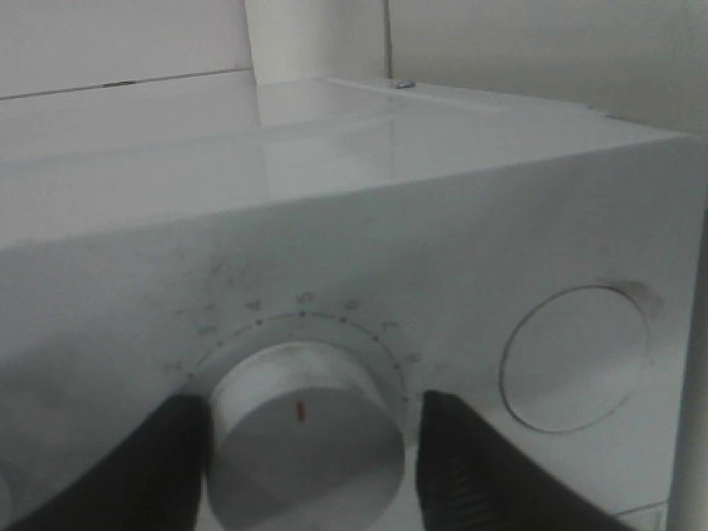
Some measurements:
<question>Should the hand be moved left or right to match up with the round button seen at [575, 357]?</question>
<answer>From what I can see, right.</answer>
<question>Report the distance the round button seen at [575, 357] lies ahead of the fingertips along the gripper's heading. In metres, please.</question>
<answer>Something like 0.019m.</answer>
